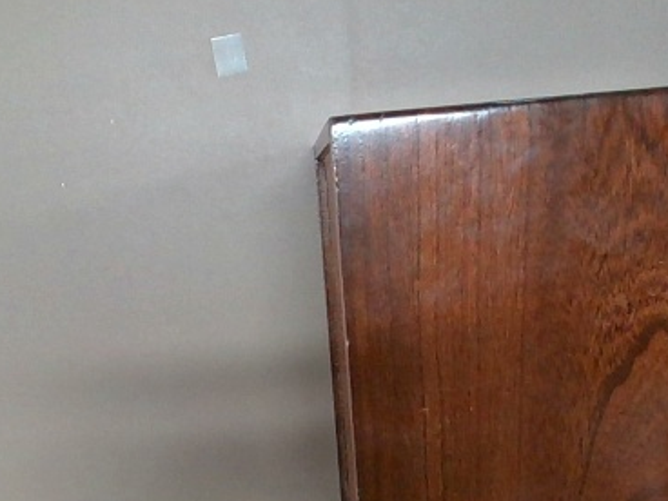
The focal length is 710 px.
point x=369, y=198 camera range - 35.7 centimeters.
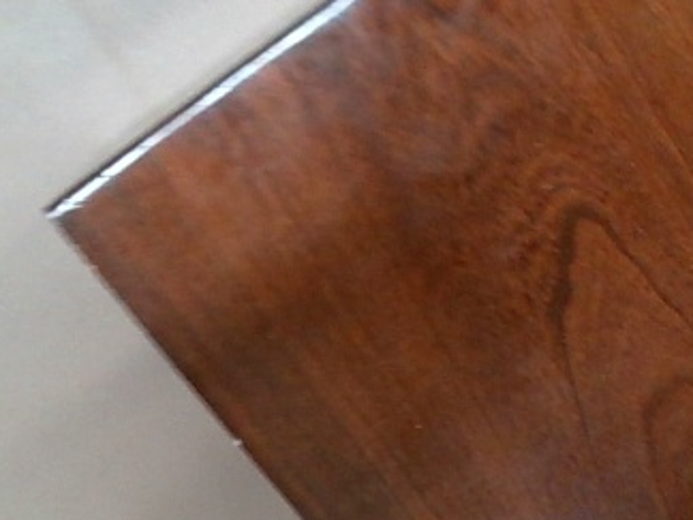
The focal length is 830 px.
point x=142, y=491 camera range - 54.5 centimeters.
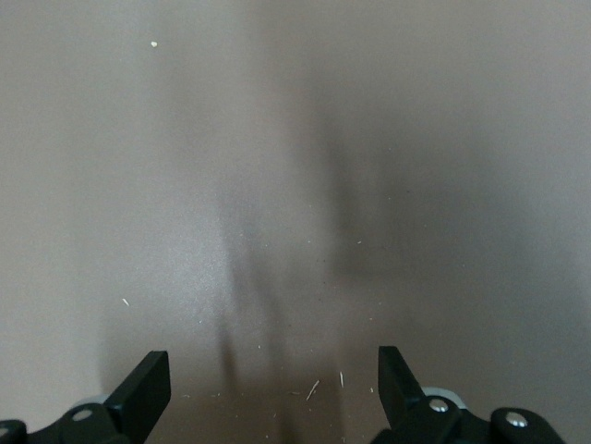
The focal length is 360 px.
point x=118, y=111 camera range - 26.1 centimeters.
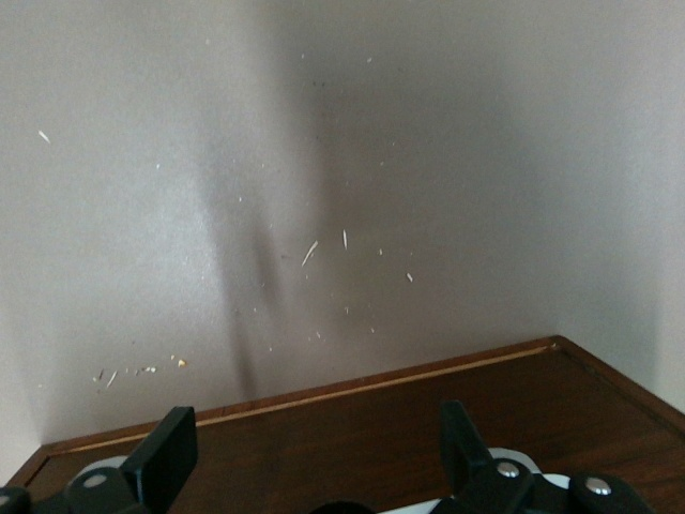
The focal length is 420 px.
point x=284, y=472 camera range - 20.4 centimeters.
